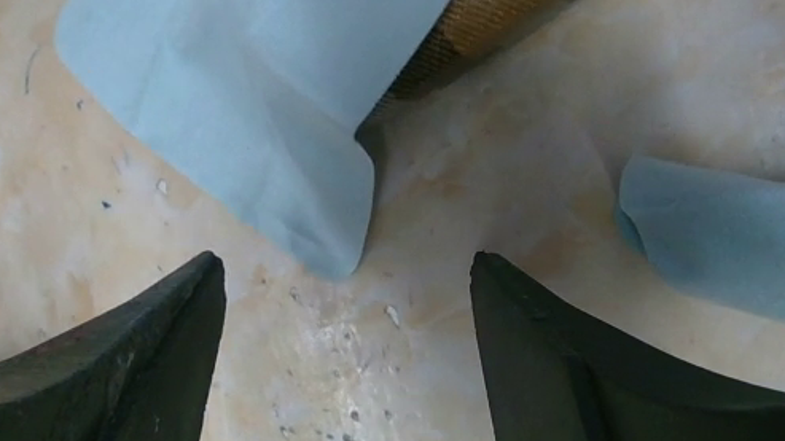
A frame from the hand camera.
(1) How much do the fingers need to go left or right to get in line with the light blue cloth near <776, 250>?
Solution: Right: 76 mm
